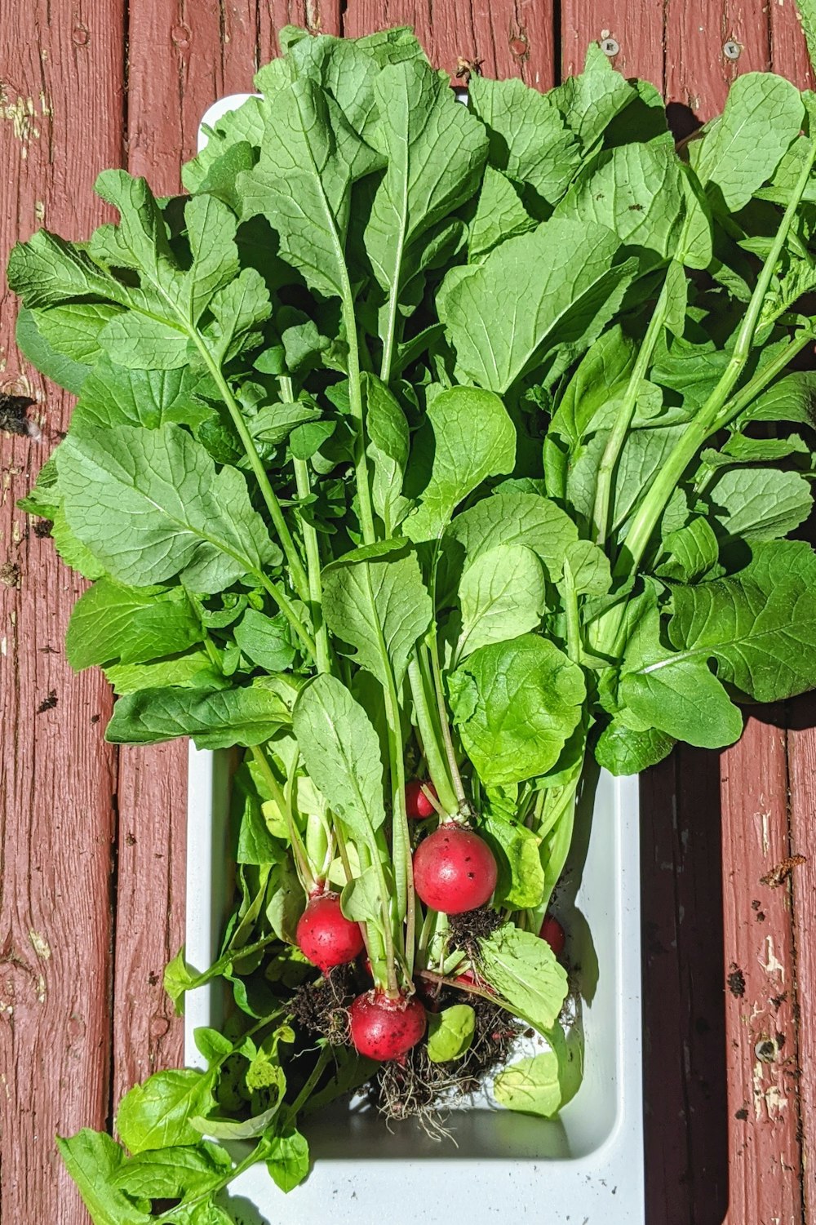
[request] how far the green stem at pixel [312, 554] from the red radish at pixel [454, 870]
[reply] Straight line: 12.9 cm.
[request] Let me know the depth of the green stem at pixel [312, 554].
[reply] The depth is 46.6 cm.
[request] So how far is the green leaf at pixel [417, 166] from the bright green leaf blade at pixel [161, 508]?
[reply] Roughly 15.4 cm in a straight line.
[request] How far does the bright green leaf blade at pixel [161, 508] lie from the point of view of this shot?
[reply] About 45.7 cm from the camera.
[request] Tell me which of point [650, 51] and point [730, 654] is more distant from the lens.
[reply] Point [650, 51] is deeper.
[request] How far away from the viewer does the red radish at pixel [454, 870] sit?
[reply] Its depth is about 46.0 cm.
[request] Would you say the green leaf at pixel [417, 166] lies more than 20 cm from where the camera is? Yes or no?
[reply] yes
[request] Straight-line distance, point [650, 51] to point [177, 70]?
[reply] About 22.5 cm.
